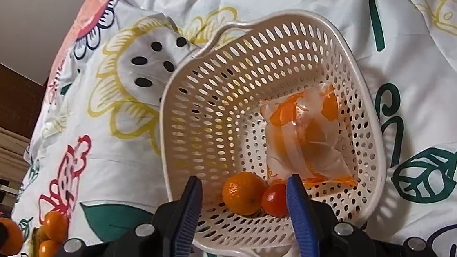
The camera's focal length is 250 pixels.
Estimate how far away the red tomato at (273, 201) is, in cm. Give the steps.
True size ≈ 2.8 cm
Endpoints: (272, 183), (275, 217)
Apparent size = sqrt((275 - 272)^2 + (217 - 183)^2) = 34 px
Distance = focal length * true size / apparent size = 250 * 2.8 / 34 = 20.6 cm
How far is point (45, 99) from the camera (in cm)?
65.4
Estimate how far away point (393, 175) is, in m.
0.15
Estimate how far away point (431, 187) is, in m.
0.12
